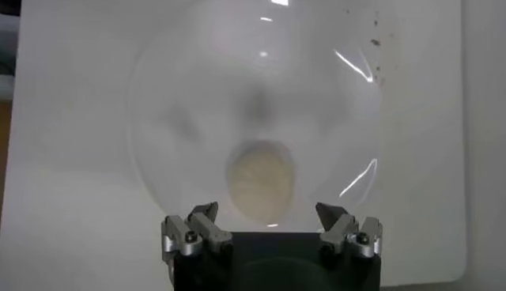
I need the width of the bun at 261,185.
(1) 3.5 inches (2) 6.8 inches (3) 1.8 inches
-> 1
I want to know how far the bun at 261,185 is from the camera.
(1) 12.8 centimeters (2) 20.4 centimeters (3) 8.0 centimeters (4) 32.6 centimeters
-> 4
